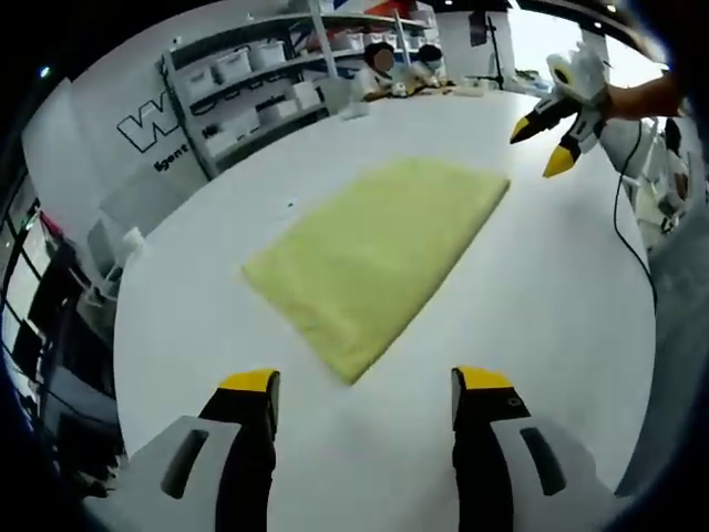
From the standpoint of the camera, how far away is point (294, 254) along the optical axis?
0.291 meters

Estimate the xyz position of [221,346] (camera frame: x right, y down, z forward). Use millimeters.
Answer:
(-156, 91, 221)

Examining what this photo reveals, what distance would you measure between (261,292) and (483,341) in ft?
0.788

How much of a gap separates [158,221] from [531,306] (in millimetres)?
2662

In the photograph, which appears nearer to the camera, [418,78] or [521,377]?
[521,377]

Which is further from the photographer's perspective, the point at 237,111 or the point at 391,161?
the point at 237,111

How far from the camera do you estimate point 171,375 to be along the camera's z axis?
201mm

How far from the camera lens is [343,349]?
187 mm

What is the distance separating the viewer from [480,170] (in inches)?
13.75

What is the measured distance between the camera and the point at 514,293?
7.42 inches

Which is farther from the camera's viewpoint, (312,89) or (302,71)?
(302,71)

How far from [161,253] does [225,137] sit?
5.327 feet

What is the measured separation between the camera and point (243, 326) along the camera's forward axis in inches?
9.23

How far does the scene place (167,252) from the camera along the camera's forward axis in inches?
16.88

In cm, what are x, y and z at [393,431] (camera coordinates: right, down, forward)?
(2.5, 12.1, 13.9)

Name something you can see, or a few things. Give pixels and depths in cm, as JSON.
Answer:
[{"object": "yellow garment", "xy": [370, 249], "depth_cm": 26.5}, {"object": "white worktop", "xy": [532, 321], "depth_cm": 16.5}]

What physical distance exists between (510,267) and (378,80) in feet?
5.274

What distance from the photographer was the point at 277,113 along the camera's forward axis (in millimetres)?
1804
